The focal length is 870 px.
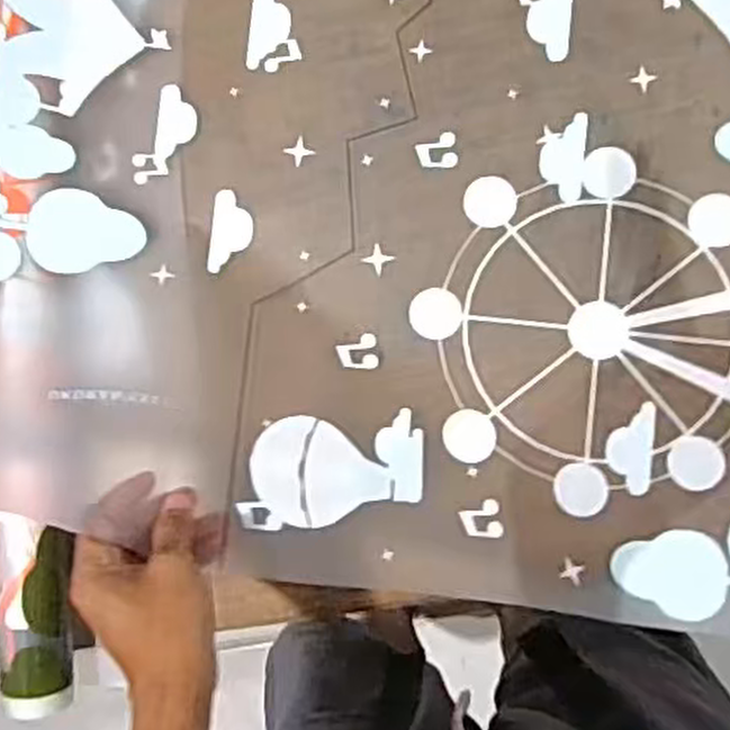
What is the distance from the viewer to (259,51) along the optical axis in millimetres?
603

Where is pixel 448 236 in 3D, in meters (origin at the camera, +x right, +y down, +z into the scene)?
(0.056, -0.093, 0.609)

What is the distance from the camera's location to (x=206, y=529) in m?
0.532

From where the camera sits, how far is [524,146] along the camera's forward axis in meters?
0.600

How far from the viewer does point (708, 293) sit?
1.963 feet

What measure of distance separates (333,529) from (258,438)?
0.075m

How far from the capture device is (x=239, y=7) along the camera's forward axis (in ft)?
1.968

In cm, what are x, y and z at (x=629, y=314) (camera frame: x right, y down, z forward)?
(17.5, -3.8, 60.3)

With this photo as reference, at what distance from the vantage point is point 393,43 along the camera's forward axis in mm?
600

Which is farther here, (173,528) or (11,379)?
(11,379)

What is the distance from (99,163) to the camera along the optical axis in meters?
0.598

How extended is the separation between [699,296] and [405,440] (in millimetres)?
217

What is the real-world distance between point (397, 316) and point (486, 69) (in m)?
0.185

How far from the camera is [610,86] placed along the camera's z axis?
59.4cm

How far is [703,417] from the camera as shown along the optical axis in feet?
1.983

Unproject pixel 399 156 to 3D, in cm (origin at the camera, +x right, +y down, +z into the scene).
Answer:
(2.3, -15.0, 60.5)

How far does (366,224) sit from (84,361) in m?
0.229

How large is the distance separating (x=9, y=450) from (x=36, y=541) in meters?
0.066

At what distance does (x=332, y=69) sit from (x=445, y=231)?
0.142 metres

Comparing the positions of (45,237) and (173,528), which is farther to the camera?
(45,237)
